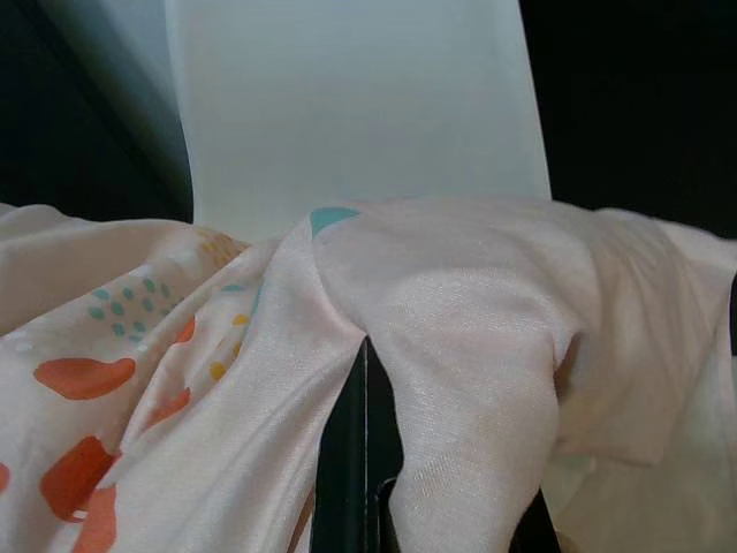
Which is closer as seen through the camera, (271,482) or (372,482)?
(372,482)

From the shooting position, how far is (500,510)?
64 millimetres

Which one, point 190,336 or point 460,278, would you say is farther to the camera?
point 190,336

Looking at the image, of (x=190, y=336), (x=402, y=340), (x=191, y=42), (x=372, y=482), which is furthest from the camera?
(x=191, y=42)

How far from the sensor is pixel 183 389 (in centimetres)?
12.9

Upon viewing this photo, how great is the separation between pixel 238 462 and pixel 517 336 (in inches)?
2.38

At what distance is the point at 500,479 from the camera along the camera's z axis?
67 millimetres

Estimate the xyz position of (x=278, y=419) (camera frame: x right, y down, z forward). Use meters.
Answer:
(-0.019, 0.032, 0.100)

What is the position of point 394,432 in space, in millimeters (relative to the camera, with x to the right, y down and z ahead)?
(4, 26, 75)

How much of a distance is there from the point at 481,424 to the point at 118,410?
96 mm

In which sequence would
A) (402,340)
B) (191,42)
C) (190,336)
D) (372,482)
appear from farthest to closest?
(191,42) → (190,336) → (402,340) → (372,482)

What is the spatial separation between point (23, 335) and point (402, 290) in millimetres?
103

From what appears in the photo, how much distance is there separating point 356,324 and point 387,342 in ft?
0.06

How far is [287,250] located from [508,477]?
0.10 meters

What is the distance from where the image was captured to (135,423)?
120 millimetres

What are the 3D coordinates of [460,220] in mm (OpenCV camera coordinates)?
(28, -15, 141)

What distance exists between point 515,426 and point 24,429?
10.9 centimetres

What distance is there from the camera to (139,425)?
0.12 meters

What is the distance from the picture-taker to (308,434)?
100 mm

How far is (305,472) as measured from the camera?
0.307 feet

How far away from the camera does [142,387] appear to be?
130 mm

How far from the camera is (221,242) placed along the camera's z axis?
0.20 meters

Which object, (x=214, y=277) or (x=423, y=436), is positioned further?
(x=214, y=277)
